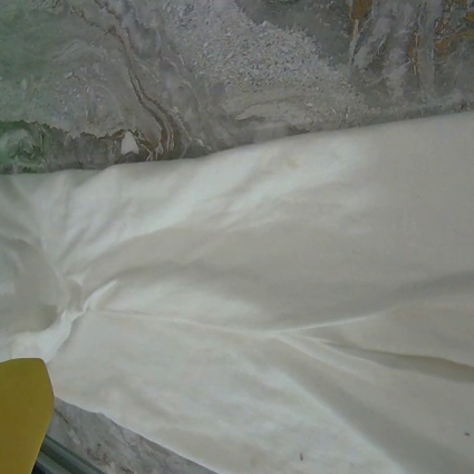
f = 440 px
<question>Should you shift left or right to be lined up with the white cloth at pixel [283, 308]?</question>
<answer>right</answer>
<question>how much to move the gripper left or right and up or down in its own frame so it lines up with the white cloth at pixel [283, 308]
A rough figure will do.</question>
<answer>right: 1 inch, down: 4 inches</answer>
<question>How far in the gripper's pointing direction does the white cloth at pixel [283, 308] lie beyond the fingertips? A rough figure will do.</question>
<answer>5 inches</answer>
